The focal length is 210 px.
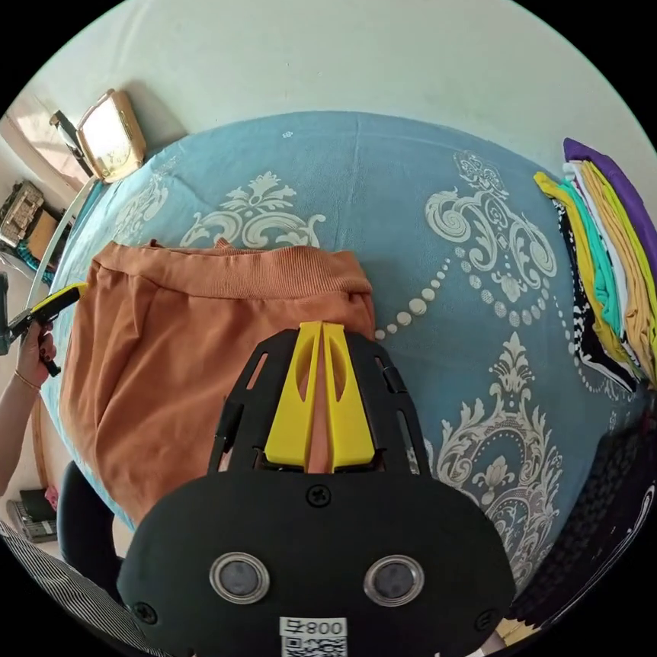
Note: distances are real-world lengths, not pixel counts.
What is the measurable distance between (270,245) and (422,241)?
9.13 inches

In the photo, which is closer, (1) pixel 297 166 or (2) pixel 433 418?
(2) pixel 433 418

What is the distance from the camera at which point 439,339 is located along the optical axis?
0.817 feet

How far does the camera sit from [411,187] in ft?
1.031

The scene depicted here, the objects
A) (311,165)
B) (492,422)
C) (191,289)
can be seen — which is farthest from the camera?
(311,165)

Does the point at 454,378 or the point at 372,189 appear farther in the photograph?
the point at 372,189

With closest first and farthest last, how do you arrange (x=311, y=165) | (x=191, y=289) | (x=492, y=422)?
(x=492, y=422), (x=191, y=289), (x=311, y=165)

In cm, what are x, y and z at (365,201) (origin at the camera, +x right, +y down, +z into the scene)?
(6.3, -20.9, 31.4)

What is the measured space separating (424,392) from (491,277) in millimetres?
202

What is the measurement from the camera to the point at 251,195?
347mm

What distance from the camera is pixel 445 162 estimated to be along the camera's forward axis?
325 millimetres

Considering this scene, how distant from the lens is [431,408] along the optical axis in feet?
0.747

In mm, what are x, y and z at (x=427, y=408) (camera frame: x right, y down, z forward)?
(118, 94, 229)

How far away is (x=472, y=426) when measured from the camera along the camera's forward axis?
0.214 meters

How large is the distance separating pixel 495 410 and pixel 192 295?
1.509ft

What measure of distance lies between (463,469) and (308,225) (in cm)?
40.9

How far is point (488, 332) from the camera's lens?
0.243m

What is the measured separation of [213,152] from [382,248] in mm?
563

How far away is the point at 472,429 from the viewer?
0.213 m

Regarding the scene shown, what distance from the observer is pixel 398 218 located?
301mm

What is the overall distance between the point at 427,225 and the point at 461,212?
82 millimetres

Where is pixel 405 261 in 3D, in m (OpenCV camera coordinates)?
(0.109, -0.095, 0.282)
